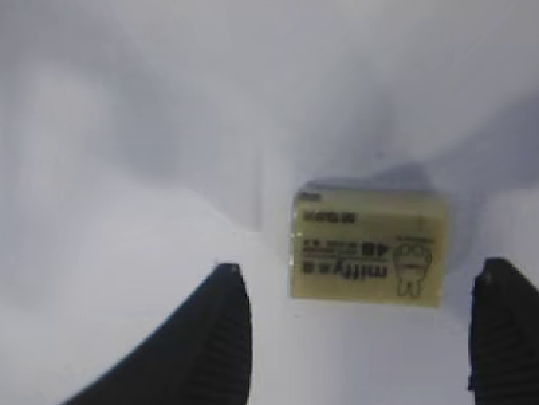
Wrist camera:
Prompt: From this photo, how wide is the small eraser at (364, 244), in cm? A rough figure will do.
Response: about 3 cm

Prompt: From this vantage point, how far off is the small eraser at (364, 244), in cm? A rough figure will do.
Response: about 13 cm

